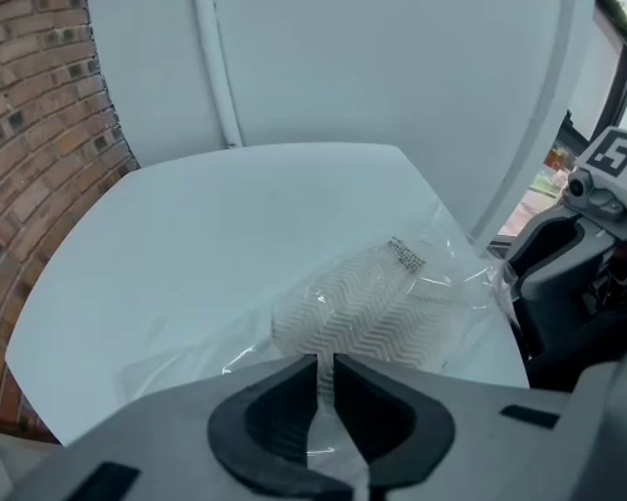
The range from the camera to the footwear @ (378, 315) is 14.5 cm.
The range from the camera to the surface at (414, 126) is 43.0 cm.
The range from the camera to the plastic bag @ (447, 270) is 17.0 cm.
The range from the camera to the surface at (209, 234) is 22.3 cm.
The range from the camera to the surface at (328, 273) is 17.5 cm.
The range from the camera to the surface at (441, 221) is 22.8 cm.
